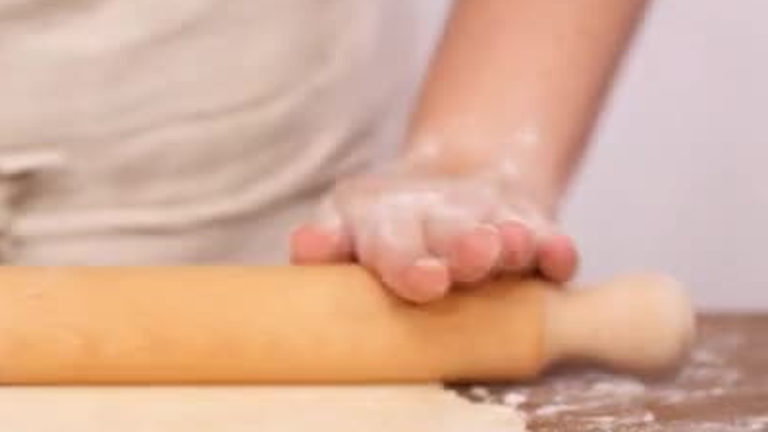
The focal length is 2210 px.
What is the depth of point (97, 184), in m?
0.964
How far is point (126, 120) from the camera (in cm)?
95.7
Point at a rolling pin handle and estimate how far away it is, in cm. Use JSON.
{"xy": [622, 324], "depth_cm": 84.3}
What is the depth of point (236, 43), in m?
0.969
